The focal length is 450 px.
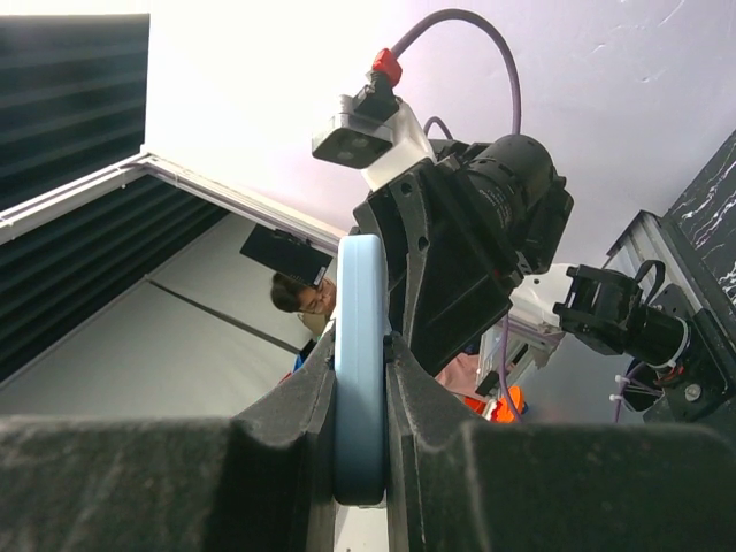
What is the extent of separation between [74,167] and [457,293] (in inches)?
110.76

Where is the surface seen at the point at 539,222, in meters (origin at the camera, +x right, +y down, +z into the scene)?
(0.140, -0.047, 0.368)

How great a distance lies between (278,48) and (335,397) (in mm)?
806

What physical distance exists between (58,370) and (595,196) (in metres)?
3.217

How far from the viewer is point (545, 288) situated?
513 millimetres

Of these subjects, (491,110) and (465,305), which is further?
(491,110)

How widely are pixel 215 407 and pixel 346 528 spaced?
4.030ft

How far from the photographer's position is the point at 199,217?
3957 millimetres

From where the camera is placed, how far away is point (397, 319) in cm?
26.6

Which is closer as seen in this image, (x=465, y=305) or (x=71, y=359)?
(x=465, y=305)

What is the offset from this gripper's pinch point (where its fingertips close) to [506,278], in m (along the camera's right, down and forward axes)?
(0.084, -0.021, 0.122)

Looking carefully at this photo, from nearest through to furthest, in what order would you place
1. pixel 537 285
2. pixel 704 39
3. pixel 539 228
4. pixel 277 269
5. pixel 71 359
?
pixel 539 228 < pixel 537 285 < pixel 704 39 < pixel 277 269 < pixel 71 359

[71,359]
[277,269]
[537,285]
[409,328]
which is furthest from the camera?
[71,359]

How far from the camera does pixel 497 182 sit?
296mm

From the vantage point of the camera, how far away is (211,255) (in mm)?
3890

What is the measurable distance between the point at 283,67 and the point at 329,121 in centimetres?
59.6

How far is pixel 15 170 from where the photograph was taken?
2134 millimetres

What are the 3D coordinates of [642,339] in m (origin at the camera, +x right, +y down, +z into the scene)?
(0.305, 0.066, 0.499)

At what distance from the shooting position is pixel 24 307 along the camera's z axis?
2.589 m

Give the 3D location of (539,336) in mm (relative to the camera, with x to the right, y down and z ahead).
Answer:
(335, 109, 880)

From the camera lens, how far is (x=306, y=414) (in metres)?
0.080

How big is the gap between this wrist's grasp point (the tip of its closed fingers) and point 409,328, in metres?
0.101

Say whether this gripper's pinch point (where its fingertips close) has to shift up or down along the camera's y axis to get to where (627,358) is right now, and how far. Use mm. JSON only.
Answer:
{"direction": "down", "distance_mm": 87}

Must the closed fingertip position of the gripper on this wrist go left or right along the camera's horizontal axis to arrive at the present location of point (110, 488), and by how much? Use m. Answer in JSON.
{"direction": "left", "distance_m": 0.017}

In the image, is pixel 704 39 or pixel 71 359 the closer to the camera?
pixel 704 39

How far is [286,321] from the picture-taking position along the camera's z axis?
3618 mm

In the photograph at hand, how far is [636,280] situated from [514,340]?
1.754 ft
